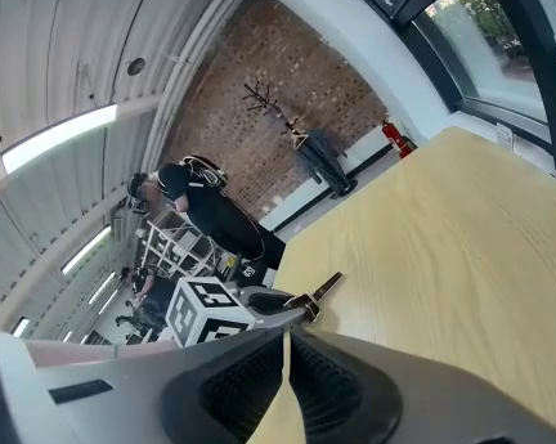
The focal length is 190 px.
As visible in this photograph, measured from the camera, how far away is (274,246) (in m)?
1.568

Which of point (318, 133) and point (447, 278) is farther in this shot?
point (318, 133)

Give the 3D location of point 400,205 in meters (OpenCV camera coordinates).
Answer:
(0.234, -0.034, 0.333)

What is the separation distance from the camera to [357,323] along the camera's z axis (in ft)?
0.793

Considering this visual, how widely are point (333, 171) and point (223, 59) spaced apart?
2.001 m

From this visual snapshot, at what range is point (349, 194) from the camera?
2.274m

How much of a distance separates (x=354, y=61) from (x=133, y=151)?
11.327 ft

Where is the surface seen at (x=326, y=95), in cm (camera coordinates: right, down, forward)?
(55.4, -149.4, 204.1)

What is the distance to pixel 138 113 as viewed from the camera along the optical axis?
2.106 m

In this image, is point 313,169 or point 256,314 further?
point 313,169

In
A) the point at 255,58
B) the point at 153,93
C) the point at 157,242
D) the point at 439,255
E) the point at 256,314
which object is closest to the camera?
the point at 439,255

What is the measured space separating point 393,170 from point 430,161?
0.106 meters

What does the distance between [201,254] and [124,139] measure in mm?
2645

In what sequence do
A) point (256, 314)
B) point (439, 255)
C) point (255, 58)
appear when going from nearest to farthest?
point (439, 255), point (256, 314), point (255, 58)

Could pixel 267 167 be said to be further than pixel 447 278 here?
Yes

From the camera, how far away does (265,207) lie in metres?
3.215

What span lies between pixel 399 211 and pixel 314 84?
2.316 meters

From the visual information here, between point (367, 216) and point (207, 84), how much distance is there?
111.68 inches

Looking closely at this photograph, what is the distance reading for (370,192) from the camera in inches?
18.08

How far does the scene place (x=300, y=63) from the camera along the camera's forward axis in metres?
1.894

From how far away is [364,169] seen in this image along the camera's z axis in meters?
2.366

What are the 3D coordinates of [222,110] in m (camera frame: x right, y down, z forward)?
(-0.770, -1.531, 2.428)

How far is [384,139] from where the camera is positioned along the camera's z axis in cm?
210.5
